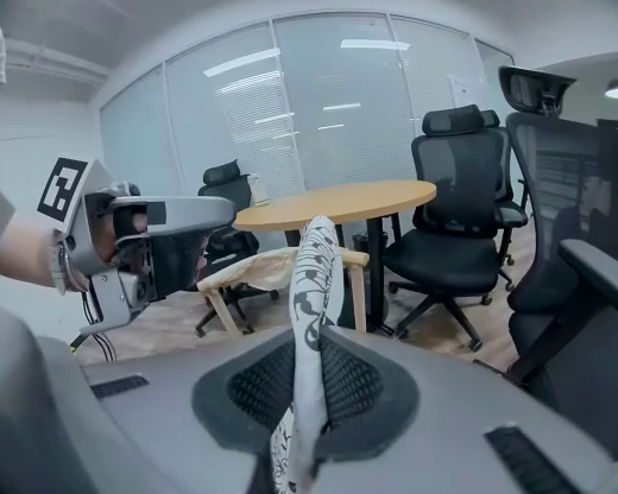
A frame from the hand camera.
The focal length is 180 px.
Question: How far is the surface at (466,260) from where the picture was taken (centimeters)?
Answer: 58.9

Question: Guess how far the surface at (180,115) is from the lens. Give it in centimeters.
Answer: 117.8

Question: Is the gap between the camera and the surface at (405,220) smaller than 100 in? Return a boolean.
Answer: true

